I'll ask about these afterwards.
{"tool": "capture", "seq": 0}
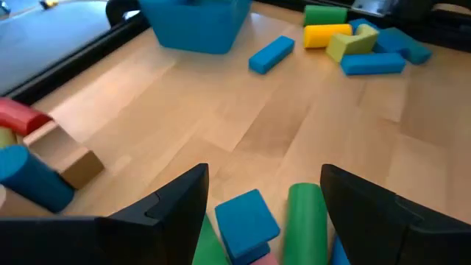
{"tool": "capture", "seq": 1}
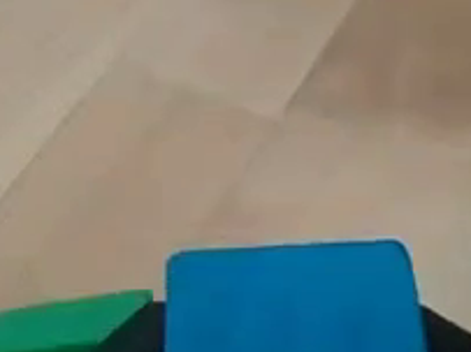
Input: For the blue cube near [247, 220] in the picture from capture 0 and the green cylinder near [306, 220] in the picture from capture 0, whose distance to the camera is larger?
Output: the green cylinder
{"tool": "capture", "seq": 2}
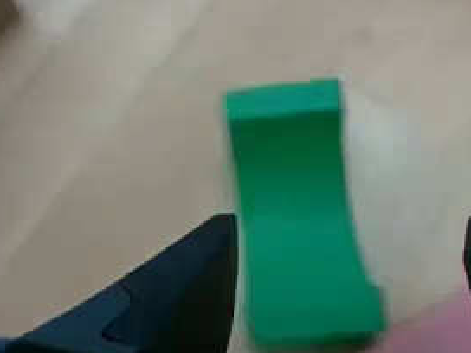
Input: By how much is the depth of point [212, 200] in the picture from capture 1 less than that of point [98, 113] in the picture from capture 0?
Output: 10.2 cm
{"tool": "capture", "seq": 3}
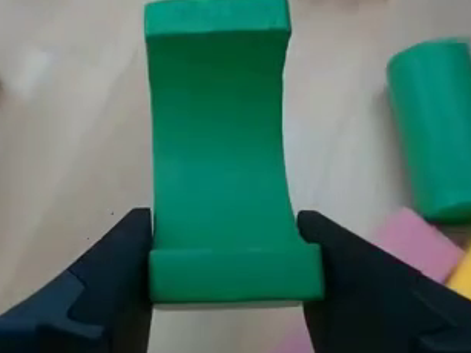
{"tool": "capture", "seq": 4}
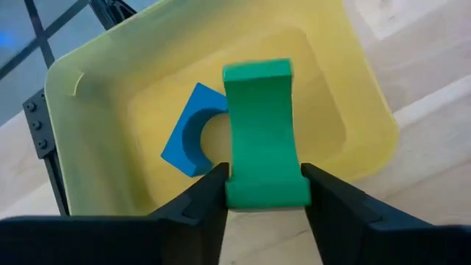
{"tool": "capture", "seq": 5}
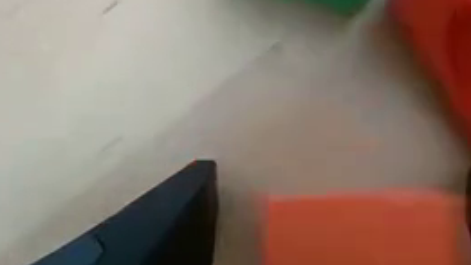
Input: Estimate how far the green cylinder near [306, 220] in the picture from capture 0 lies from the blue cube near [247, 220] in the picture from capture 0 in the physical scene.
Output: 5.3 cm
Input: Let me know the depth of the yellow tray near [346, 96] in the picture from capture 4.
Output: 17.0 cm
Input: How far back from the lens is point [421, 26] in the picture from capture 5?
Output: 9.5 cm
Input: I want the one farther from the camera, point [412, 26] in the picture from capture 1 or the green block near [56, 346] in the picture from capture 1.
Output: point [412, 26] in the picture from capture 1
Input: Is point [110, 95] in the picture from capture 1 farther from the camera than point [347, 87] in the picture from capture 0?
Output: no
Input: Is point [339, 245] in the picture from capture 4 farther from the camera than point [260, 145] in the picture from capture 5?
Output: no
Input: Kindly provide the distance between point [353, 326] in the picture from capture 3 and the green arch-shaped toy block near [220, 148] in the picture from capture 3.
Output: 3.9 cm
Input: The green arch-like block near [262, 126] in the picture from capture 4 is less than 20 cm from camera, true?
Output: yes
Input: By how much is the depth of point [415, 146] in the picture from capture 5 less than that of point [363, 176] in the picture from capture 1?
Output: 5.9 cm
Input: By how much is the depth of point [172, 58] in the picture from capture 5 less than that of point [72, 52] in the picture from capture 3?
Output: 9.8 cm
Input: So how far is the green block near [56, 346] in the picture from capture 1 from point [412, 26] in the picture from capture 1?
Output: 12.6 cm
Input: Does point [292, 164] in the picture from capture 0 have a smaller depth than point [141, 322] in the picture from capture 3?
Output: no
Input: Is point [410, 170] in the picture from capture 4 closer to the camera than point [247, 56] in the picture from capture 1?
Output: yes
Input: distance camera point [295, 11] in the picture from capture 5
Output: 11.4 cm
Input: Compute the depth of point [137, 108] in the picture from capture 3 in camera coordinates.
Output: 20.3 cm
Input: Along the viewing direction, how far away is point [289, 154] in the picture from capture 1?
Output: 17.6 cm
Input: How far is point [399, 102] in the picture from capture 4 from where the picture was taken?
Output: 16.0 cm
